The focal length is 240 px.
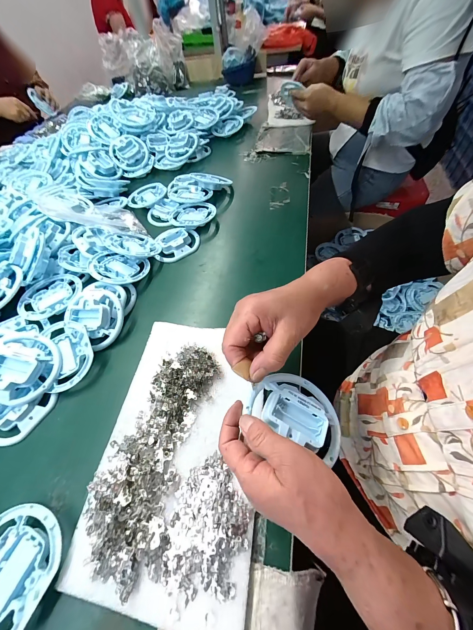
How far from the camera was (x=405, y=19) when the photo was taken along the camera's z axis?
0.509m

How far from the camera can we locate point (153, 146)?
743 mm

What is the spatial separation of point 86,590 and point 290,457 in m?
0.244

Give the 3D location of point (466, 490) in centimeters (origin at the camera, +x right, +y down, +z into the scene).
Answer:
(20.3, 15.5, 21.3)

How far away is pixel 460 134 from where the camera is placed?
2.205 feet

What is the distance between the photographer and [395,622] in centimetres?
15.7

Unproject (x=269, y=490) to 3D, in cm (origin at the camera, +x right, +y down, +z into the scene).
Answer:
(2.6, 13.9, 19.1)

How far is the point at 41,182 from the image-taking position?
70.3 cm

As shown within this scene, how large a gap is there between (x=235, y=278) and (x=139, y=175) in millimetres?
528

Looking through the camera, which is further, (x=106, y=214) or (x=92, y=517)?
(x=106, y=214)

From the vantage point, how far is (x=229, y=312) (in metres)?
0.404

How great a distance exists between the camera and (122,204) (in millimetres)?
612

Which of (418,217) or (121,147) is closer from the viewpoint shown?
(418,217)

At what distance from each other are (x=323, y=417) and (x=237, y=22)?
5.903ft

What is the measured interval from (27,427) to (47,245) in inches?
14.14

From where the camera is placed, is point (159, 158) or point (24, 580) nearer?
point (24, 580)

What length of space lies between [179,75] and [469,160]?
3.994ft

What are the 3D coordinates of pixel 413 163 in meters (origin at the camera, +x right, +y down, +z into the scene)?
(0.556, -0.474, 0.756)

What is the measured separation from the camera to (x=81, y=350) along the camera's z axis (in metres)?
0.373

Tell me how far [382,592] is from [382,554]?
0.064 feet

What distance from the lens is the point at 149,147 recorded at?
740 mm

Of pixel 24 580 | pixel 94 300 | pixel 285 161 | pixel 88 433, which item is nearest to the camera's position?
pixel 24 580

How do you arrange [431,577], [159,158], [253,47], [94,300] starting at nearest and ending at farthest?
[431,577] < [94,300] < [159,158] < [253,47]
